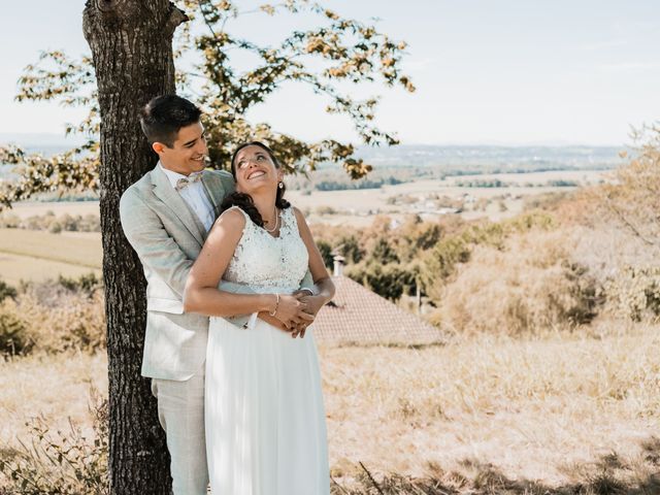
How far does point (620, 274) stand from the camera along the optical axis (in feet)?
72.4

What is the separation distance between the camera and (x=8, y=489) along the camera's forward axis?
154 inches

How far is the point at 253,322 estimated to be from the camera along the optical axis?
9.20 ft

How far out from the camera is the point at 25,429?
5488 mm

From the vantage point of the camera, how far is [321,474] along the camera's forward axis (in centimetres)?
302

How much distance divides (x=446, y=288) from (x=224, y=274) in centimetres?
3249

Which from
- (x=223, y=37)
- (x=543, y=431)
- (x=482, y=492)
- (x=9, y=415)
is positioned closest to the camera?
(x=482, y=492)

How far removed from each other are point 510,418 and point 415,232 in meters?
64.1

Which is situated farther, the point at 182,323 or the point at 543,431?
the point at 543,431

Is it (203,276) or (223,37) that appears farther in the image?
(223,37)

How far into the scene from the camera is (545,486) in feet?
13.2

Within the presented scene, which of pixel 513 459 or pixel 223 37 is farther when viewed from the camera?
pixel 223 37

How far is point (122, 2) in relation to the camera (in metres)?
3.08

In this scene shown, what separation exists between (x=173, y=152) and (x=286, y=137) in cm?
877

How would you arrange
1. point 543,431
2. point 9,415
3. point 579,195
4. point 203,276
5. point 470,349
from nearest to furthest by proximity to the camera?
point 203,276 < point 543,431 < point 9,415 < point 470,349 < point 579,195

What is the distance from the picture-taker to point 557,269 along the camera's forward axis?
30.4 metres

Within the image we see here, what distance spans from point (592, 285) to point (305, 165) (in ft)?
72.5

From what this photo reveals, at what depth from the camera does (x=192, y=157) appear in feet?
9.67

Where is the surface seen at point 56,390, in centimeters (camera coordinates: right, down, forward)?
(-274, 143, 693)

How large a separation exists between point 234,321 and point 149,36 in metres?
1.39

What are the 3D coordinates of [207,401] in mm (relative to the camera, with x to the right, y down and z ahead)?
(-505, 637, 2867)

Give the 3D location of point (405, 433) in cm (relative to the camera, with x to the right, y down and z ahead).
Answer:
(57, 140, 523)

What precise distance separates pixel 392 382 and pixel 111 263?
3.83m
